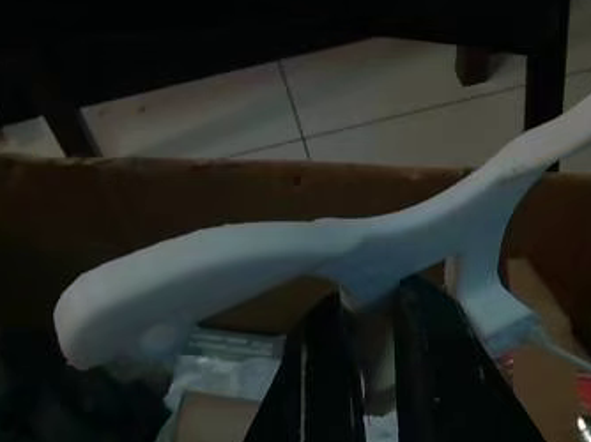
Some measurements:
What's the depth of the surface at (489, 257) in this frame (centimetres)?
~11.3 centimetres.
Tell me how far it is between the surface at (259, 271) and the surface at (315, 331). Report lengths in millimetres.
~11 millimetres.
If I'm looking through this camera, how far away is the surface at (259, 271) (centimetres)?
~8.8 centimetres.
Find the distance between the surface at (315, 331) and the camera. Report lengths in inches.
~3.6 inches.
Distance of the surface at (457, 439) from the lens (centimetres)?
~7.3 centimetres.
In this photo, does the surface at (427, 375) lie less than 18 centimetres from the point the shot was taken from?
Yes.
